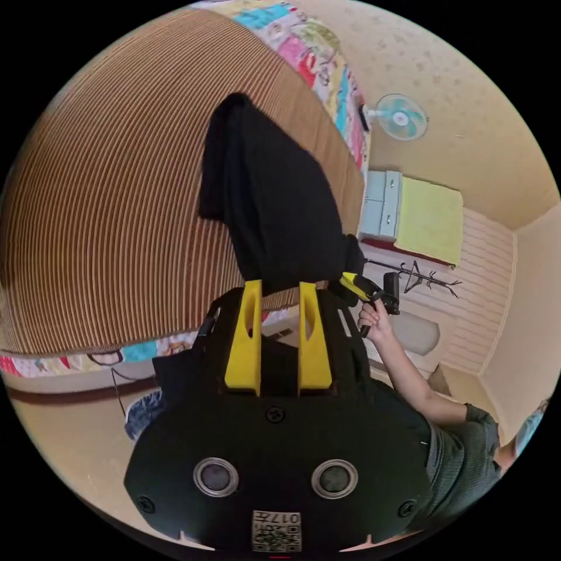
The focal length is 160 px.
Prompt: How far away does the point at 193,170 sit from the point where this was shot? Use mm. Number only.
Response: 172

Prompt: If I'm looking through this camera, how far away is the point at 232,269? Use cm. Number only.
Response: 28.2

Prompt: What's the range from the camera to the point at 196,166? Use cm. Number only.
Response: 17.3

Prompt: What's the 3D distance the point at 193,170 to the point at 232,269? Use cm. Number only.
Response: 17.3

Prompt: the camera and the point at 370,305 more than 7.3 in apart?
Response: yep

